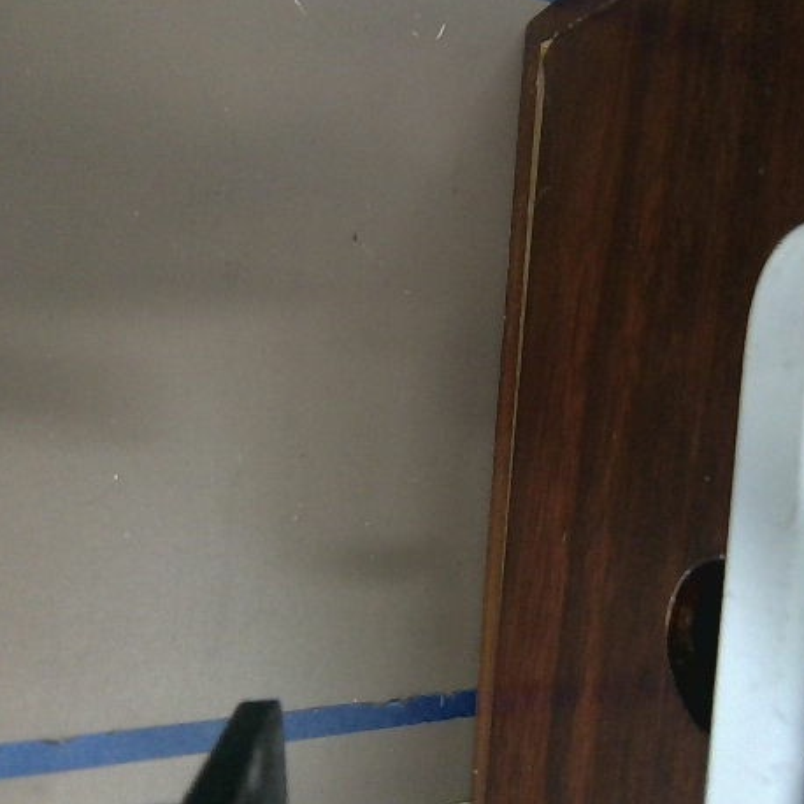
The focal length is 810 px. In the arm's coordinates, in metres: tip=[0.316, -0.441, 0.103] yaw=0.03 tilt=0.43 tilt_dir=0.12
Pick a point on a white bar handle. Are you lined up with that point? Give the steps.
White bar handle: pixel (799, 520)
Going straight down, the gripper lands at: (364, 582)
Gap right in the picture ≈ 0.012 m
Gap up in the picture ≈ 0.047 m
Picture right, in the arm's axes = (cos(yaw), sin(yaw)) = (cos(0.03), sin(0.03)) = (1.000, 0.030)
Picture up, in the arm's axes = (-sin(yaw), cos(yaw)) = (-0.030, 1.000)
Move = gap right × picture right + gap up × picture up = 0.012 × (1.000, 0.030) + 0.047 × (-0.030, 1.000) = (0.011, 0.047) m
Target = tip + move = (0.316, -0.441) + (0.011, 0.047) = (0.327, -0.394) m
Distance to move = √(0.011² + 0.047²) = 0.048 m
Lined up (within 0.02 m)? 0.048 ≥ 0.02, so no
